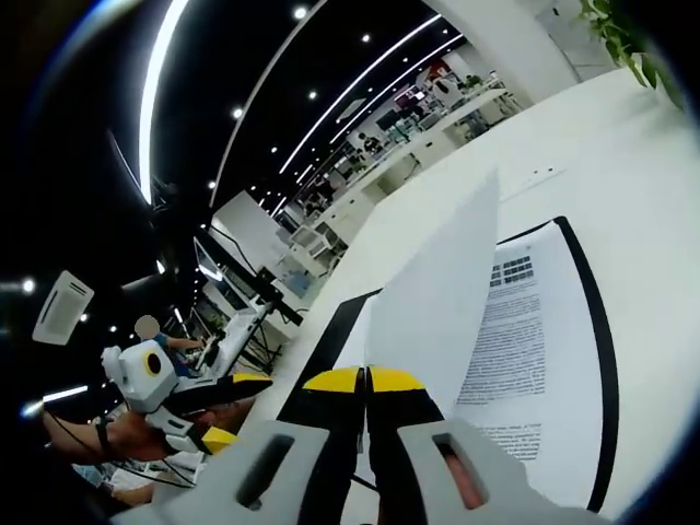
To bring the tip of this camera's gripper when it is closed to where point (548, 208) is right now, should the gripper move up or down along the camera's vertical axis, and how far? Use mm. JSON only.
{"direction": "up", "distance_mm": 145}

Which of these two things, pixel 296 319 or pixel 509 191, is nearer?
pixel 509 191

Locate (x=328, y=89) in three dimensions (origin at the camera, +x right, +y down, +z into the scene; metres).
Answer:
(-0.615, -3.699, 3.721)

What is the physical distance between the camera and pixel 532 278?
7.51 inches

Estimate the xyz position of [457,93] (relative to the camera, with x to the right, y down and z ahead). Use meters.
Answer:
(1.754, -3.077, 2.945)

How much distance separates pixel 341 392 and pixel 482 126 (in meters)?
4.823

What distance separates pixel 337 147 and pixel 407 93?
231.4 cm

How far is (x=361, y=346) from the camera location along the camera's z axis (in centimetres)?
35.2

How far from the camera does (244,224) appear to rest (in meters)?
4.353

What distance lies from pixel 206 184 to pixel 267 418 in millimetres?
4394

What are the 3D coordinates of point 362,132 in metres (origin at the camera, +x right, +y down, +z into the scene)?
(0.107, -3.425, 5.175)

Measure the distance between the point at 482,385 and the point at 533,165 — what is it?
0.417 m

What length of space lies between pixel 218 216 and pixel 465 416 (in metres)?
5.092

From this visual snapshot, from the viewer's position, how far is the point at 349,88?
152.58 inches

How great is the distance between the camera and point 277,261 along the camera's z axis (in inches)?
173.35

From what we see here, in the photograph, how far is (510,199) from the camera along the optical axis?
0.323 meters

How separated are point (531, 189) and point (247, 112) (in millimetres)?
3375

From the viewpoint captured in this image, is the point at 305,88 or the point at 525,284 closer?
the point at 525,284

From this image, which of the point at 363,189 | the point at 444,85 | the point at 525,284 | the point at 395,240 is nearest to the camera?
the point at 525,284

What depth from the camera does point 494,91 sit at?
1.542 meters

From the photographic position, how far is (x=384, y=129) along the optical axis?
16.297ft

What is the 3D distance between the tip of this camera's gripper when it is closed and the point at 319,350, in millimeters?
354

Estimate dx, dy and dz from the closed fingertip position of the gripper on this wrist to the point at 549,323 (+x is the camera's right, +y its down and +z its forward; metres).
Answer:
(0.160, -0.014, 0.018)

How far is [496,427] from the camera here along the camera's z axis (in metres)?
0.119

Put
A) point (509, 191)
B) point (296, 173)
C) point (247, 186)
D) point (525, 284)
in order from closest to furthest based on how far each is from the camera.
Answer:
point (525, 284) → point (509, 191) → point (247, 186) → point (296, 173)

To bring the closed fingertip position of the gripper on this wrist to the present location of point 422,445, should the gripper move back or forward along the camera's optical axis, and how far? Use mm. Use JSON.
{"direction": "back", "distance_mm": 77}

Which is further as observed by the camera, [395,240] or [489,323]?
[395,240]
